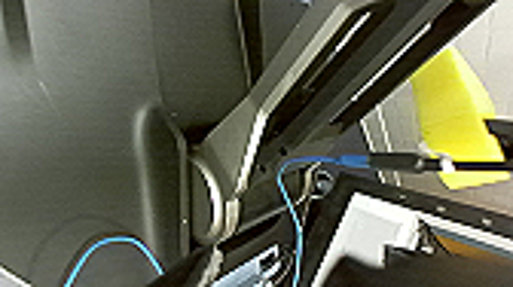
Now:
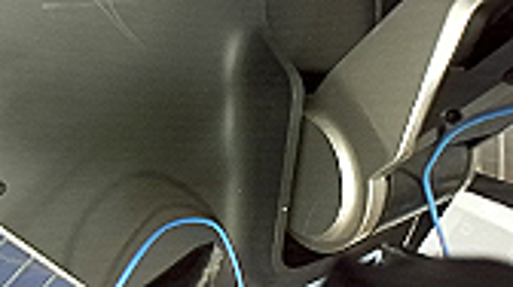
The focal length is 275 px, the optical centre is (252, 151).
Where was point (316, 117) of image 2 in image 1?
[196, 162]
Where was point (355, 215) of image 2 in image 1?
[222, 219]
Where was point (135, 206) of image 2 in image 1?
[77, 232]
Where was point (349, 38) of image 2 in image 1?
[232, 98]
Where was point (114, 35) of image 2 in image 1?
[58, 125]
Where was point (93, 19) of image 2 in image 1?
[43, 118]
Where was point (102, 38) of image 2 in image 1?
[50, 128]
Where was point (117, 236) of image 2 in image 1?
[64, 254]
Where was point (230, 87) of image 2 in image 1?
[140, 146]
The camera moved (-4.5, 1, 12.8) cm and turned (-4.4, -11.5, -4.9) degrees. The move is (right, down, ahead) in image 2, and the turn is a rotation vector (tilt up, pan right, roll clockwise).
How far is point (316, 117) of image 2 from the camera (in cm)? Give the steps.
In image 1: (196, 162)
Lens distortion: small
With the camera's turn undone = (196, 162) rotated by (4.4, 11.5, 4.9) degrees = (252, 138)
Shift in x = 252 - 316 = -64 px
Pixels from centre = 252 - 252 = 0 px
Depth = (focal length · move right - pixels from centre · move ahead) / shift = (275 · (-4.5) - 0 · 12.8) / (-64) = (-1237.5 - 0) / (-64) = -1237.5 / (-64) = 19.3 cm
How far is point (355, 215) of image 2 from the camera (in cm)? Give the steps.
In image 1: (222, 219)
Lens distortion: small
With the camera's turn undone = (222, 219) rotated by (4.4, 11.5, 4.9) degrees = (273, 196)
Shift in x = 273 - 355 = -82 px
Pixels from centre = 273 - 252 = 21 px
Depth = (focal length · move right - pixels from centre · move ahead) / shift = (275 · (-4.5) - 21 · 12.8) / (-82) = (-1237.5 - 268.8) / (-82) = -1506.3 / (-82) = 18.4 cm
